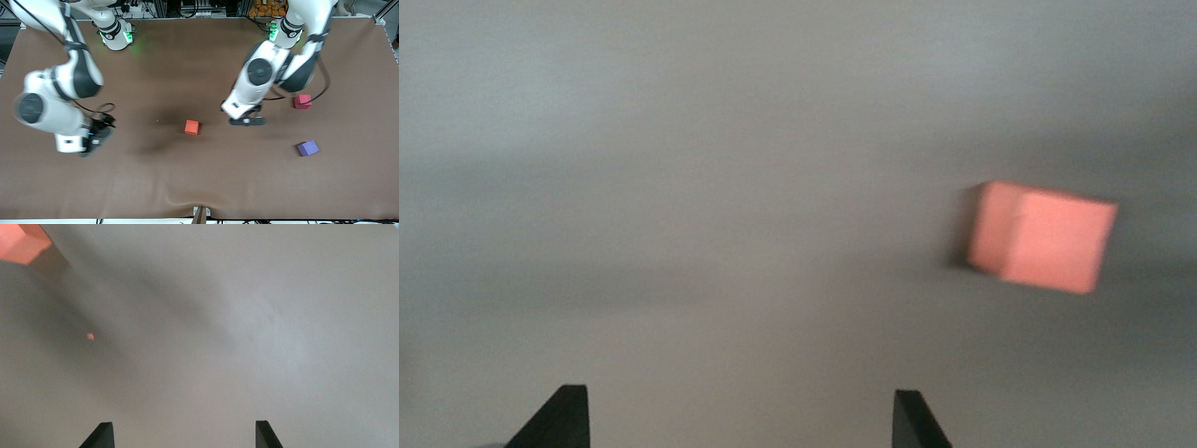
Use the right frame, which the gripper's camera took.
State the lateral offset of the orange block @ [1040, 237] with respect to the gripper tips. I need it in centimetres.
Right: 18.1 centimetres
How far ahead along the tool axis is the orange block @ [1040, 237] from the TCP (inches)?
About 6.7 inches
